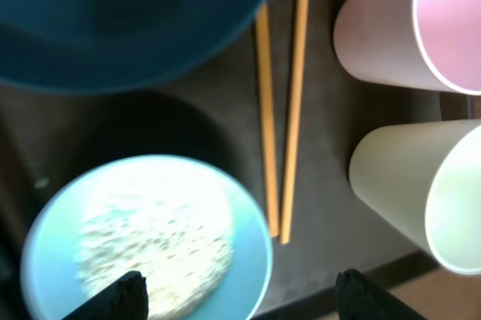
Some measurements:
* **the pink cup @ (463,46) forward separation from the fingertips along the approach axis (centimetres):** 10.8
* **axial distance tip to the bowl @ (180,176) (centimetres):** 9.2
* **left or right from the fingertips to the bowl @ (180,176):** left
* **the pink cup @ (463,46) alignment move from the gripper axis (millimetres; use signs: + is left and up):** -119, 61
